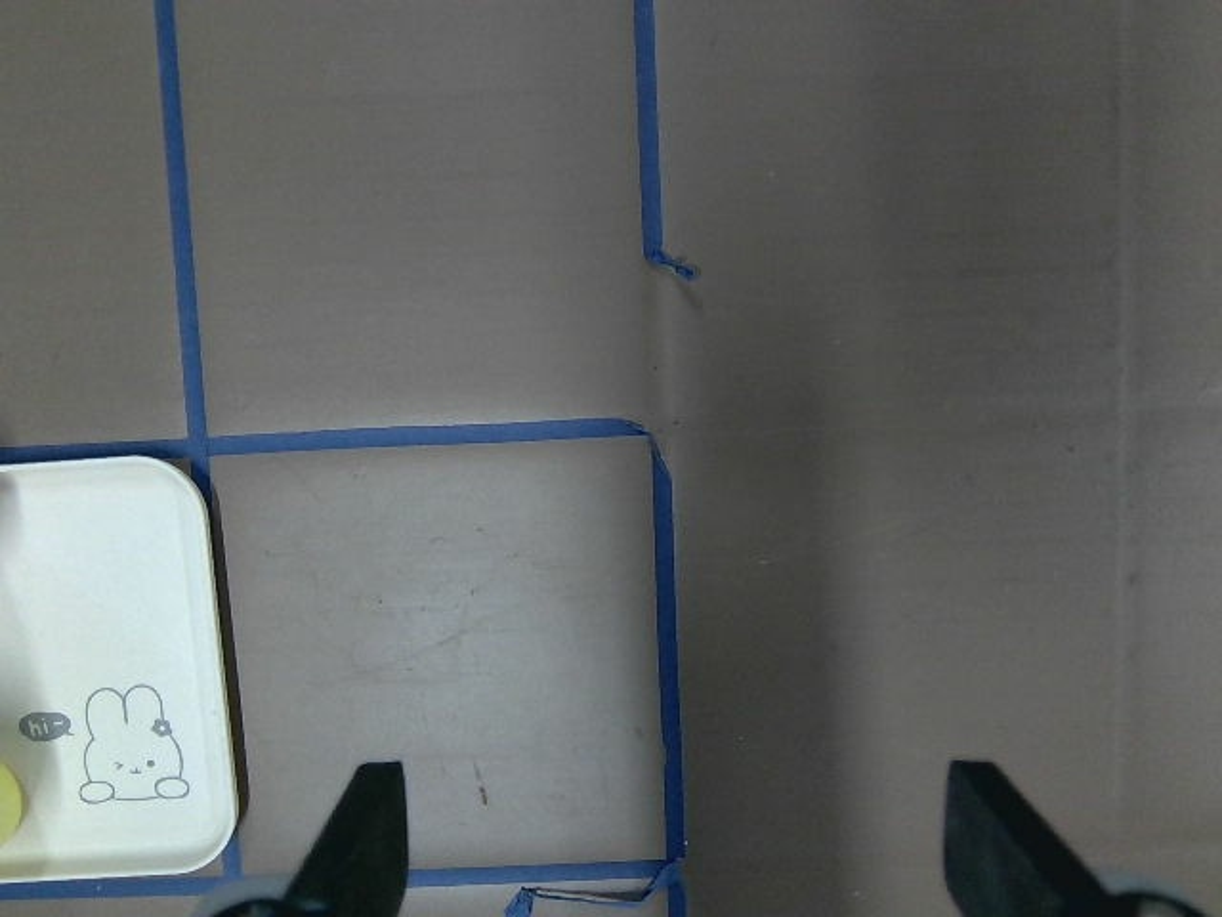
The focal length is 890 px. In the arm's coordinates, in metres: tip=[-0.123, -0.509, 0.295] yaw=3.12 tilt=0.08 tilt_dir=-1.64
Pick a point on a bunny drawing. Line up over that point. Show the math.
Bunny drawing: pixel (134, 755)
Going straight down, the gripper lands at: (643, 553)
Gap right in the picture ≈ -0.274 m
Gap up in the picture ≈ -0.103 m
Picture right, in the arm's axes = (cos(yaw), sin(yaw)) = (cos(3.12), sin(3.12)) = (-1.000, 0.022)
Picture up, in the arm's axes = (-sin(yaw), cos(yaw)) = (-0.022, -1.000)
Move = gap right × picture right + gap up × picture up = -0.274 × (-1.000, 0.022) + (-0.103) × (-0.022, -1.000) = (0.276, 0.097) m
New position = tip + move = (-0.123, -0.509) + (0.276, 0.097) = (0.153, -0.412) m
Distance to move = √(0.276² + 0.097²) = 0.293 m
Lined up to begin with (within 0.02 m)? 0.293 ≥ 0.02, so no
